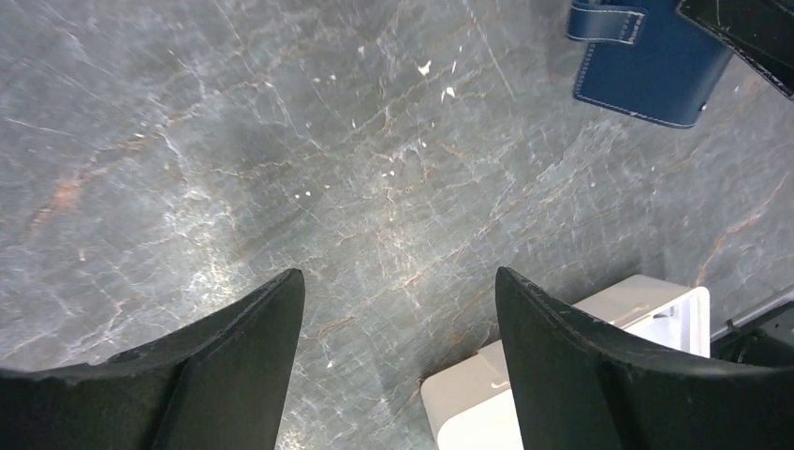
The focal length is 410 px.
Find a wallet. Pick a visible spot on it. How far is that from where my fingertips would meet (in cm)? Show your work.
Where the fingertips would meet: pixel (398, 277), depth ≈ 14.9 cm
Wallet: pixel (654, 61), depth ≈ 23.7 cm
Forward = object depth − fingertip depth = 23.7 − 14.9 = 8.8 cm
Right of the fingertips ≈ 15.1 cm
Down from the fingertips ≈ -11.6 cm
Distance = √(forward² + right² + down²) = √(8.8² + 15.1² + (-11.6)²) = 21.0 cm
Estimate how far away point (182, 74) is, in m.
0.23
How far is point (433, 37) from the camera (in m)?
0.28
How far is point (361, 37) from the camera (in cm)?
26.2
